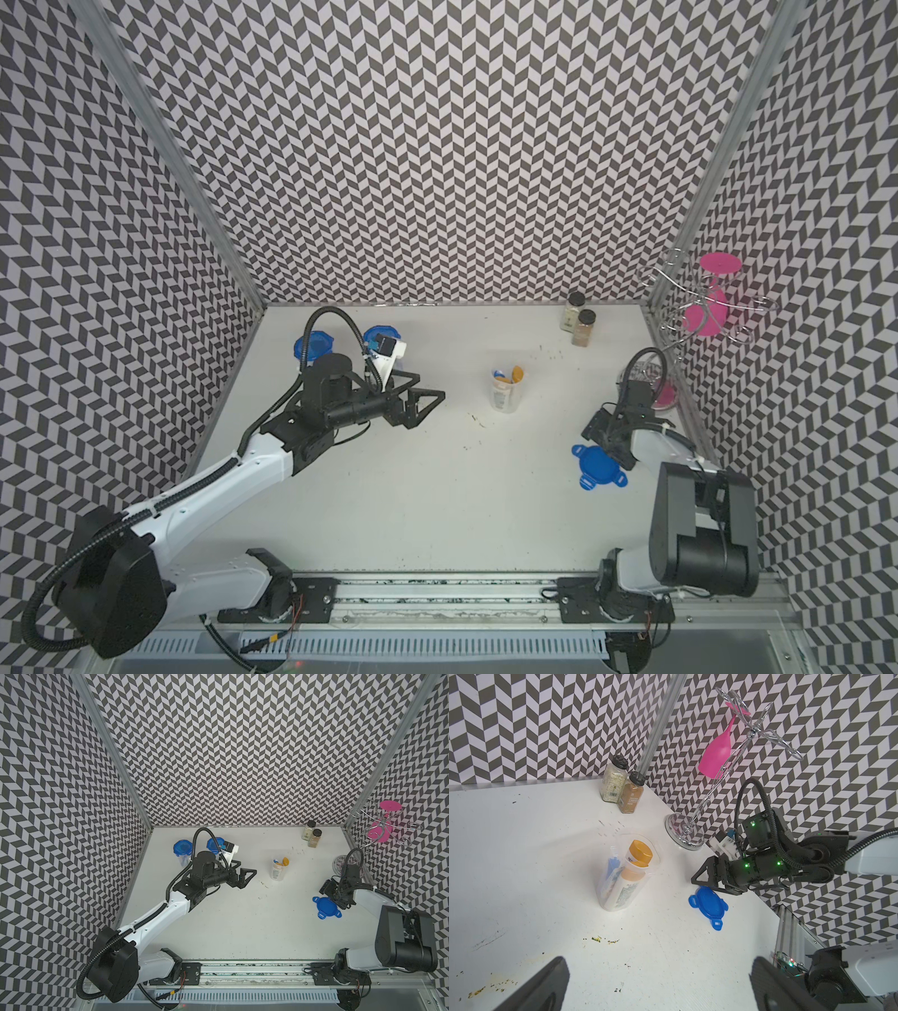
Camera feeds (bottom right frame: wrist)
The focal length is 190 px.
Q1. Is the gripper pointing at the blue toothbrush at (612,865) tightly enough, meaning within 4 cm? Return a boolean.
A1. false

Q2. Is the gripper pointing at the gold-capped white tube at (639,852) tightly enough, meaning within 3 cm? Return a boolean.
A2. false

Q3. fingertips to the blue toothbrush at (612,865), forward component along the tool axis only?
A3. 19.5 cm

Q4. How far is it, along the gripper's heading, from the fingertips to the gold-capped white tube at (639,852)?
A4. 20.8 cm

